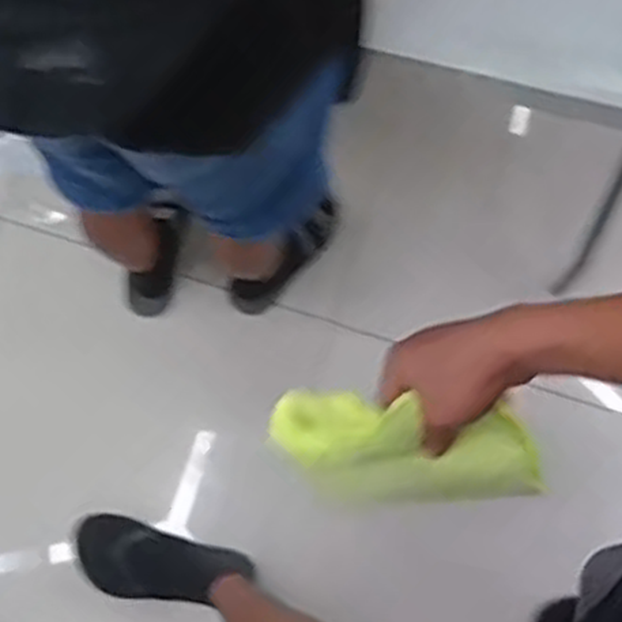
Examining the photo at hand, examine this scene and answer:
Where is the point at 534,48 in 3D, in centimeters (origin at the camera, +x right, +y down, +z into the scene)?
(20.2, -24.4, 84.4)

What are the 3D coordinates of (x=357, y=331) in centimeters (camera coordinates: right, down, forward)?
(7.2, 3.1, 153.1)

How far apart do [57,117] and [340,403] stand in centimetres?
30.2

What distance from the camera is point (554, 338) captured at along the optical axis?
54.9 centimetres

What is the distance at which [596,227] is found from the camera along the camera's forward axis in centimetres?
147.7

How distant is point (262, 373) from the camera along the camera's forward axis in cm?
155.6

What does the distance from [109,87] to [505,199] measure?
0.990 meters

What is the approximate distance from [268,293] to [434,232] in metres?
0.289

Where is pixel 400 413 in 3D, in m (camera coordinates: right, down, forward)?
(0.060, 0.070, 0.654)

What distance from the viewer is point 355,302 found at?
1.524 meters

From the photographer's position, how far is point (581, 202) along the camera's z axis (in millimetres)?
1447

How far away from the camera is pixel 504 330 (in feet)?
1.867

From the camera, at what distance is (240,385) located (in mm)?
1599

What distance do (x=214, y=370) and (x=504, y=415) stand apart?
39.11 inches

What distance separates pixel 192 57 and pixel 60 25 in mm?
89

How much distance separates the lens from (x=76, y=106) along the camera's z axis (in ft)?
1.990

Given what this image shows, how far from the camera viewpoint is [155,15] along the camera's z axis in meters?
0.560

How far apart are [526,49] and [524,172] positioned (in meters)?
0.608
